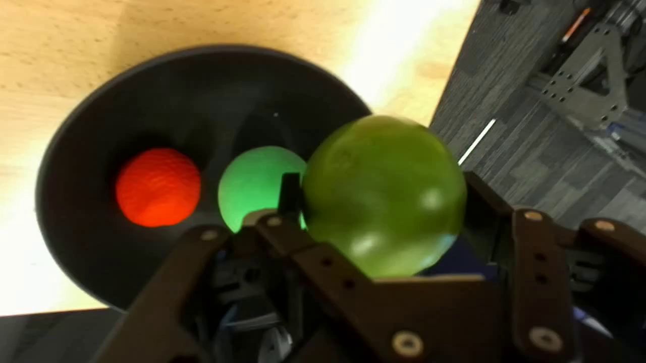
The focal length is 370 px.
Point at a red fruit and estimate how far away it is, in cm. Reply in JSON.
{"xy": [158, 180], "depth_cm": 19.5}
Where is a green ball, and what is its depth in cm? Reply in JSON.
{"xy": [384, 185], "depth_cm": 12.8}
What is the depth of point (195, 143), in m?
0.219
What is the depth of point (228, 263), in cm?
10.4
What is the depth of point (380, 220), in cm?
12.9
